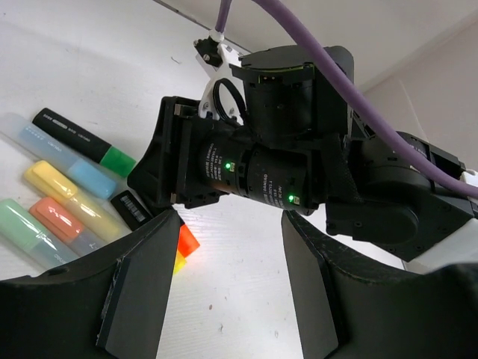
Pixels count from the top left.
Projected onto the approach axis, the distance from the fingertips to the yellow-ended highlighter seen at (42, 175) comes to nine centimetres.
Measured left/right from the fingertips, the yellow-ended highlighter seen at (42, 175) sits eighteen centimetres to the left.
